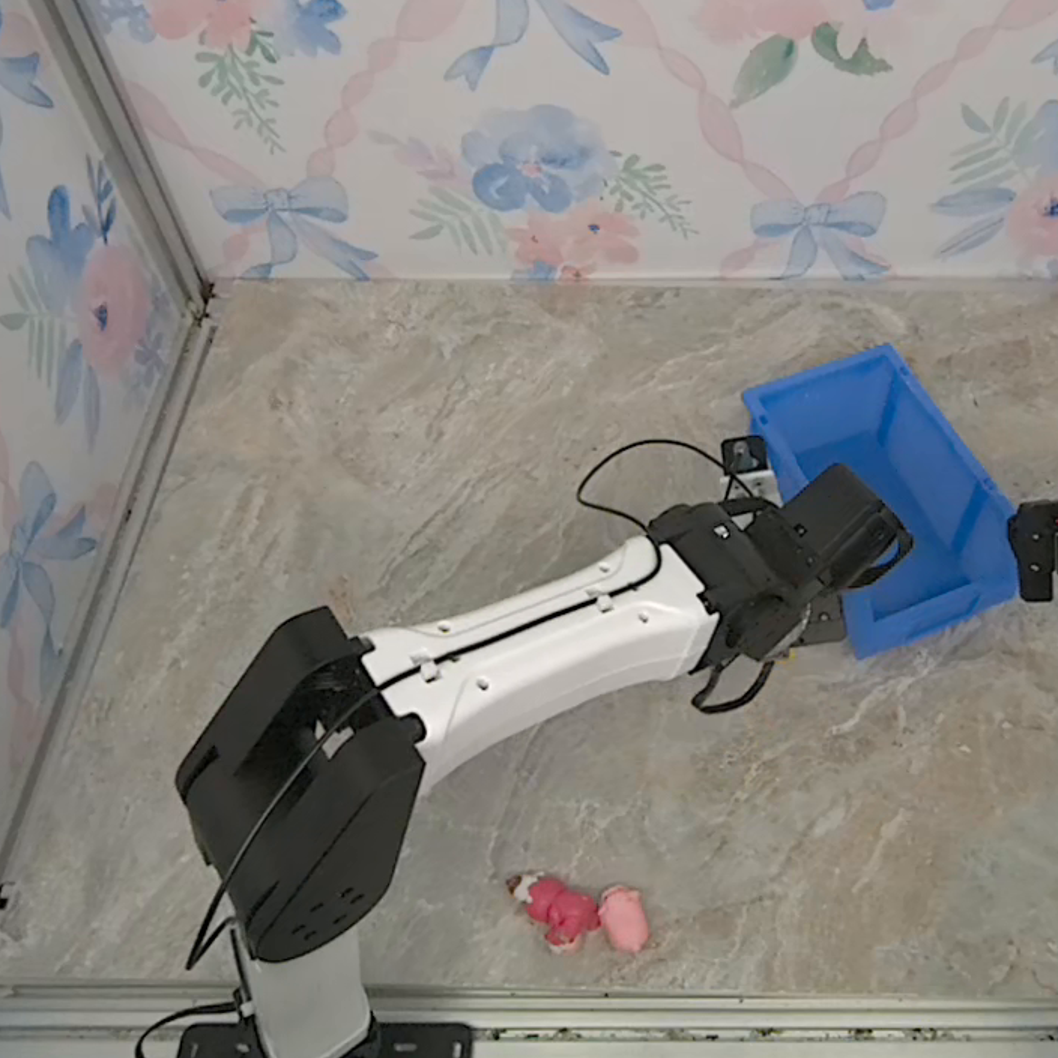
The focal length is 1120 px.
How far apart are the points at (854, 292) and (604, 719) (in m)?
0.548
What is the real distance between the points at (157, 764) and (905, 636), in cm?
61.3
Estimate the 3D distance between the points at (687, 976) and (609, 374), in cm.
56.6
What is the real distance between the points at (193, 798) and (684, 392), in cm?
70.4
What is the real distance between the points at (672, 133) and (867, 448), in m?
0.366
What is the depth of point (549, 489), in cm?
106.5
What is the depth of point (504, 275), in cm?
124.8
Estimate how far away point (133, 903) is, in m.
0.831
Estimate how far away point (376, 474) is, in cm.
107.6
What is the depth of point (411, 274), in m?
1.247
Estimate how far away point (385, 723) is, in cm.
46.6
